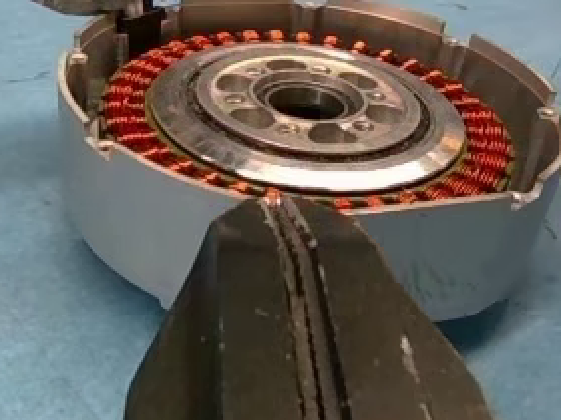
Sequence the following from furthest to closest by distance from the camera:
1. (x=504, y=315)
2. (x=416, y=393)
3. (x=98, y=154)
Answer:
1. (x=504, y=315)
2. (x=98, y=154)
3. (x=416, y=393)

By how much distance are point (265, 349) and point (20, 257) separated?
3.60 inches

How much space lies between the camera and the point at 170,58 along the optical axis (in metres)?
0.168

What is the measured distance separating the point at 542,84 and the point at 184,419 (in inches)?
4.55

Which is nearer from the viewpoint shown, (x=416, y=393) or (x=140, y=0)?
(x=416, y=393)

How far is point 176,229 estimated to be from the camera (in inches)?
4.91

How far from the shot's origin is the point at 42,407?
4.65 inches

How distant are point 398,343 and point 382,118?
0.091 m

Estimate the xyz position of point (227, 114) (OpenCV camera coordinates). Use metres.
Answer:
(-0.010, -0.018, 0.148)

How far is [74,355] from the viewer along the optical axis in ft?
0.419

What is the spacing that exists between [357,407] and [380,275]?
0.062 ft

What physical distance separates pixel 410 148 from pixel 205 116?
39 millimetres

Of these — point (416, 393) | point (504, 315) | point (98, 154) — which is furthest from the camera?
point (504, 315)

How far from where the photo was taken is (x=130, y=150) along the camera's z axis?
13.7cm

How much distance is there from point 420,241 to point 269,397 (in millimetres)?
66

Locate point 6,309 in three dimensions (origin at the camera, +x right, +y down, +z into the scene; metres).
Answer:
(-0.048, 0.017, 0.134)

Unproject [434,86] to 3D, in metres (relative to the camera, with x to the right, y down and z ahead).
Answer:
(0.033, -0.027, 0.170)

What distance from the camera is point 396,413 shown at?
65 millimetres

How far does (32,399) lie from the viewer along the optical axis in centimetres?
11.9

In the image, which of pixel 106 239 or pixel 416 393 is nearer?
pixel 416 393

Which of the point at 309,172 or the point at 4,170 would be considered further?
the point at 4,170

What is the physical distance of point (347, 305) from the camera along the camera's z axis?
0.075 meters

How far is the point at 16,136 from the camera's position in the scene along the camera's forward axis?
18.3 centimetres
